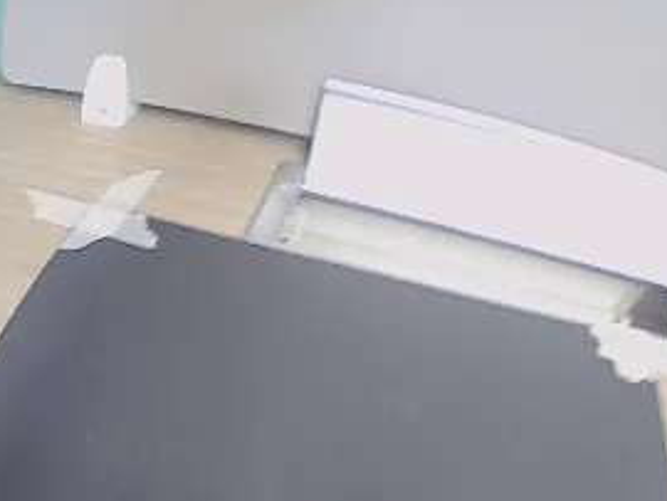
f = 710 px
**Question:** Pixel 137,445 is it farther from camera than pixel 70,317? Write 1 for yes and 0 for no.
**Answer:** 0

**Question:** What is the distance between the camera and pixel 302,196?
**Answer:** 54.3 cm

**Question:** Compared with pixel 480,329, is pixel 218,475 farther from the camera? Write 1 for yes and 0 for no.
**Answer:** 0

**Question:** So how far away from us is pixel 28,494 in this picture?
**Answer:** 27.1 cm

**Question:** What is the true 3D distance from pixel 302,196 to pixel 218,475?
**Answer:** 27.9 cm

